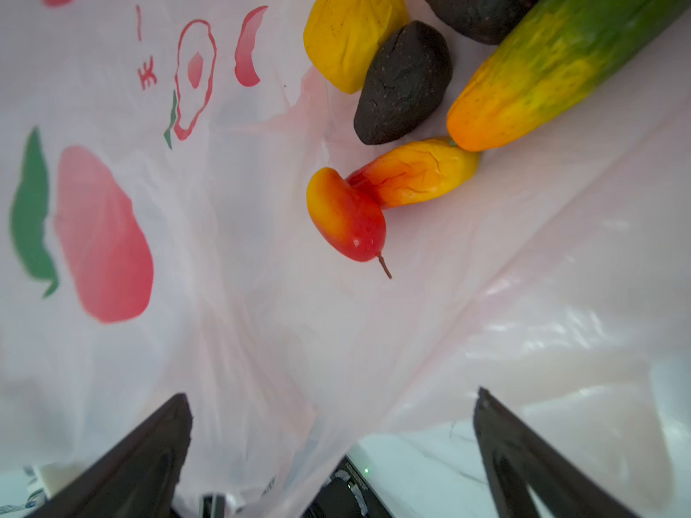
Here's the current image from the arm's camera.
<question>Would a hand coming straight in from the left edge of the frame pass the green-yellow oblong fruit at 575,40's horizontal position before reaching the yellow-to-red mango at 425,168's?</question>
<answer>no</answer>
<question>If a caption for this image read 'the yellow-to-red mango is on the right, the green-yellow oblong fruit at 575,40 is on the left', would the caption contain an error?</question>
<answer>yes</answer>
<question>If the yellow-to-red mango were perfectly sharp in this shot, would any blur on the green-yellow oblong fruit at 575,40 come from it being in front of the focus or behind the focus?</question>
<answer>in front of the focus</answer>
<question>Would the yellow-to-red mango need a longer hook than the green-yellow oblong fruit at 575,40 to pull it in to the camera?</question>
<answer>yes</answer>
